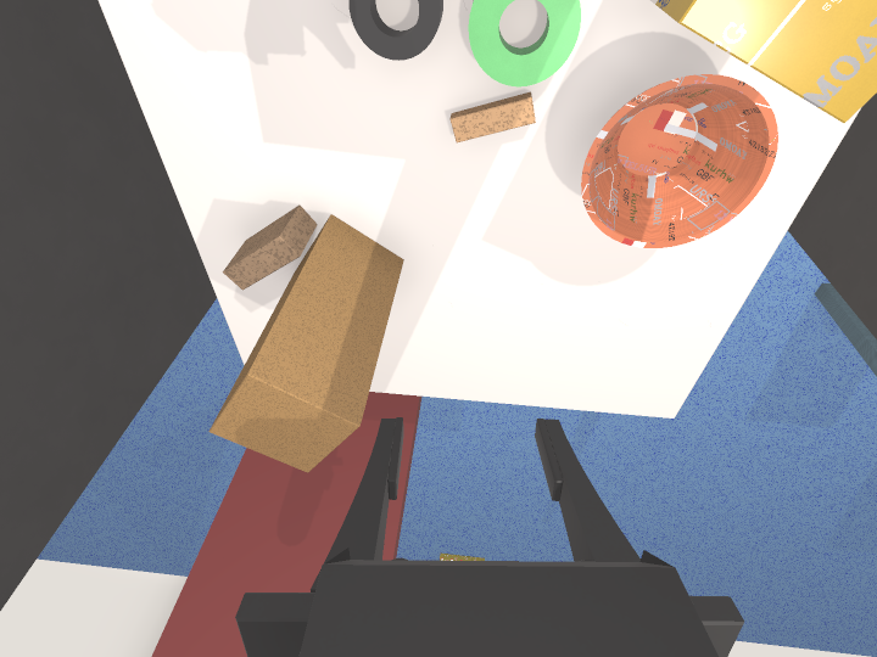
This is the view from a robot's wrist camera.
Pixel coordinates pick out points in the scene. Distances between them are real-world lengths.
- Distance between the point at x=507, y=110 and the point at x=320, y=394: 24.3 cm
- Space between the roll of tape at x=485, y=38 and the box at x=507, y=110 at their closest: 1.0 cm
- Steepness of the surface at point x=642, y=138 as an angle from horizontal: 0°
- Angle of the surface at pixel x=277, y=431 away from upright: 90°
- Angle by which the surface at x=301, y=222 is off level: 90°
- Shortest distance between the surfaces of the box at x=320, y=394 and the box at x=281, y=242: 0.5 cm
